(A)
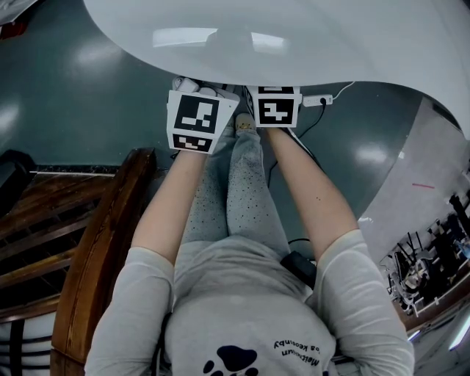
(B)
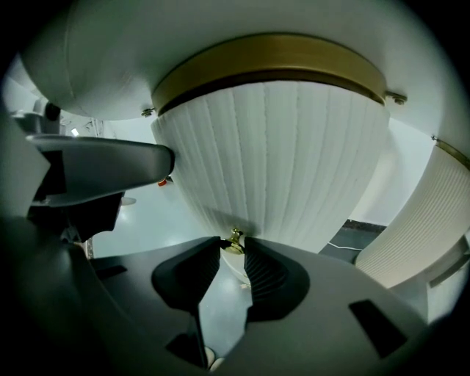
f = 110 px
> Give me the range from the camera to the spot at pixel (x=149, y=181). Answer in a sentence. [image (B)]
The camera sees the spot at pixel (x=149, y=181) at a depth of 6.5 cm.
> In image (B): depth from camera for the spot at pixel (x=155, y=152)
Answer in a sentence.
Judging by eye, the spot at pixel (x=155, y=152) is 6.1 cm from the camera.
